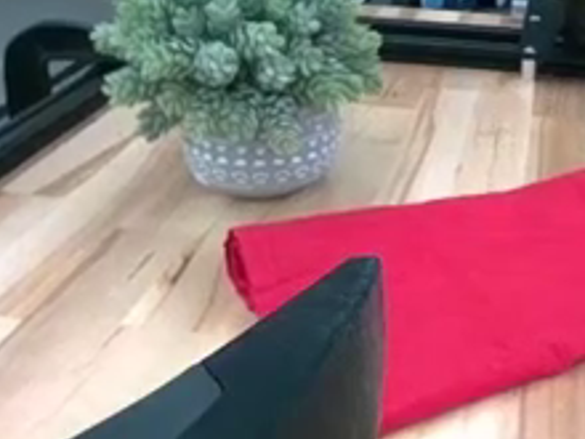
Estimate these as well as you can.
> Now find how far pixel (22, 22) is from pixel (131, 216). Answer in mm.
3384 mm or so.
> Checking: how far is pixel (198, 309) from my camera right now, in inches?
It's 16.9 in away.
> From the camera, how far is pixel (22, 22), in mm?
Roughly 3654 mm.
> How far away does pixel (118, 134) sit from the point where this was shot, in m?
Roughly 0.623 m from the viewpoint.
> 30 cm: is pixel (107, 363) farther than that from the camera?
Yes.
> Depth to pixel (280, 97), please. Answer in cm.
Its depth is about 46.3 cm.
